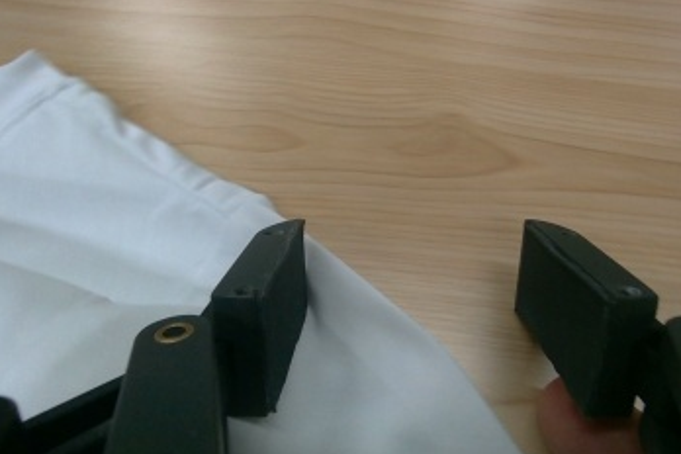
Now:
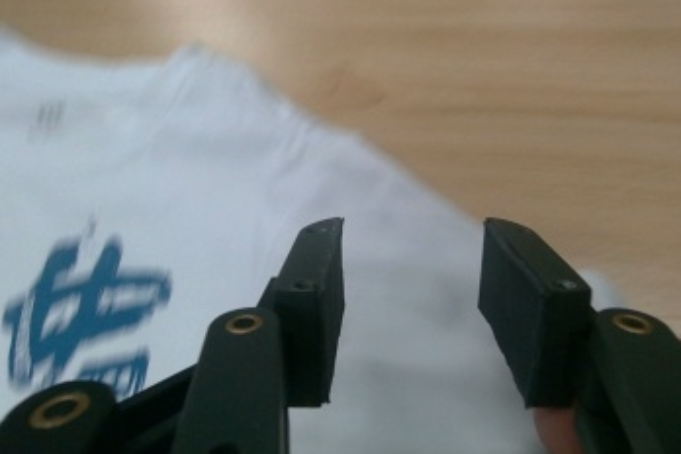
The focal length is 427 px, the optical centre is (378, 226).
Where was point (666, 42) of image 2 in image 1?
out of view
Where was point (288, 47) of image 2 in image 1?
[372, 78]
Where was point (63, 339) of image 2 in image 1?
out of view
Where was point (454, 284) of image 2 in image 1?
hidden
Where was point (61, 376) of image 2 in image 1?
out of view
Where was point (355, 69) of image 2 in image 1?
[467, 117]
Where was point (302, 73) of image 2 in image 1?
[396, 114]
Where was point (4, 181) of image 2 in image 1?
out of view
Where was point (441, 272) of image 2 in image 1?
hidden
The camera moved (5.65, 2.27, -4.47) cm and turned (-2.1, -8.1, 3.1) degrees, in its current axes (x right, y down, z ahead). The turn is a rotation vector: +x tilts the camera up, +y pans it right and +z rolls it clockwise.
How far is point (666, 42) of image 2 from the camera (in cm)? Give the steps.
In image 1: out of view, so can't triangulate
Estimated depth ≈ 15.8 cm
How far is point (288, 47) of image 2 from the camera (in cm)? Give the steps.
In image 1: (372, 78)
Lens distortion: small
With the camera's turn undone = (372, 78) rotated by (2.1, 8.1, -3.1) degrees = (424, 58)
Parallax in x = 424 − 288 = 136 px
Pixels from centre = 424 − 378 = 46 px
Depth = (focal length × move right − pixels from centre × move ahead) / parallax = (427 × 5.65 − 46 × (-4.47)) / 136 = (2412.55 − (-205.62)) / 136 = 2618.17 / 136 = 19.3 cm
